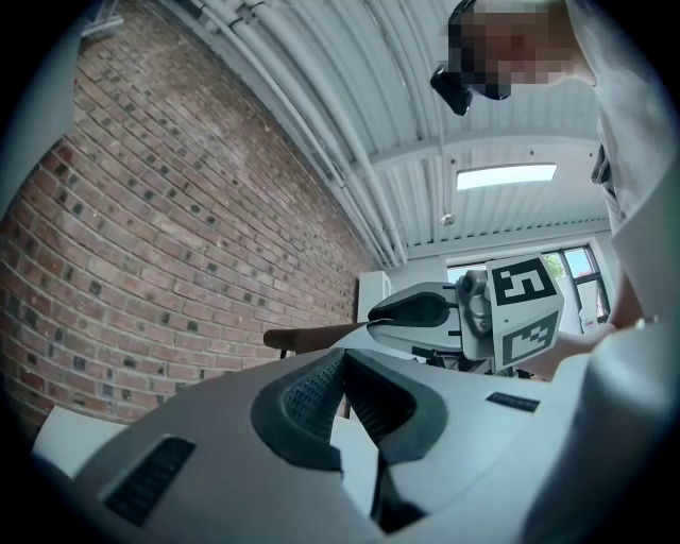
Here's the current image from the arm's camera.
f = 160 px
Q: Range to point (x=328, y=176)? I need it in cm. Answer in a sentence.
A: The distance between the lens and point (x=328, y=176) is 142.5 cm.
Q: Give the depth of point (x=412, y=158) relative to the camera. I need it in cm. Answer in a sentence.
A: In camera coordinates, point (x=412, y=158) has a depth of 126.2 cm.
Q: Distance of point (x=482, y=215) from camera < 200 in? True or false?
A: True.
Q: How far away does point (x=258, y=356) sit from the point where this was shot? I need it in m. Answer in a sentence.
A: Looking through the camera, point (x=258, y=356) is about 0.657 m away.
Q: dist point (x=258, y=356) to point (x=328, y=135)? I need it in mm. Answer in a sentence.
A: Measured in 3D, the distance from point (x=258, y=356) to point (x=328, y=135) is 1481 mm.
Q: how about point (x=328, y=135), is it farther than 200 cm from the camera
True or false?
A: False.
